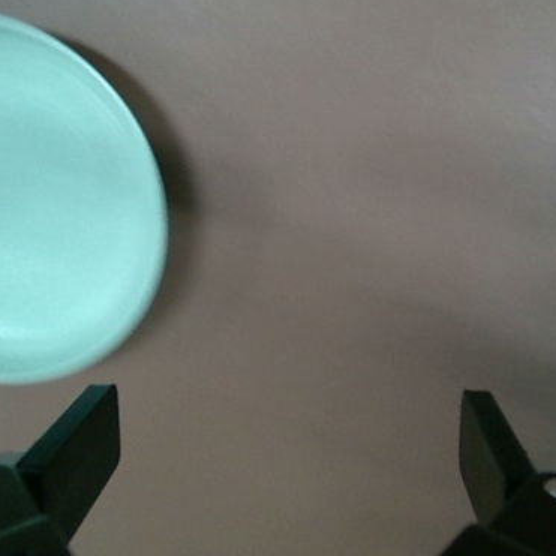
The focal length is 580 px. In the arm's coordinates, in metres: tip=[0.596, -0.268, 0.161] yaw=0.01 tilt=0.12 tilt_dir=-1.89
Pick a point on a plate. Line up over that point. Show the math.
Plate: pixel (8, 213)
Going straight down, the gripper lands at: (319, 256)
Offset right in the picture ≈ -0.173 m
Offset up in the picture ≈ 0.028 m
Picture right, in the arm's axes = (cos(yaw), sin(yaw)) = (cos(0.01), sin(0.01)) = (1.000, 0.010)
Picture up, in the arm's axes = (-sin(yaw), cos(yaw)) = (-0.010, 1.000)
Move = offset right × picture right + offset up × picture up = -0.173 × (1.000, 0.010) + 0.028 × (-0.010, 1.000) = (-0.173, 0.026) m
New position = tip + move = (0.596, -0.268) + (-0.173, 0.026) = (0.423, -0.242) m
Length of the move = √((-0.173)² + 0.026²) = 0.175 m
Lined up before the move (within 0.02 m)? 0.175 ≥ 0.02, so no
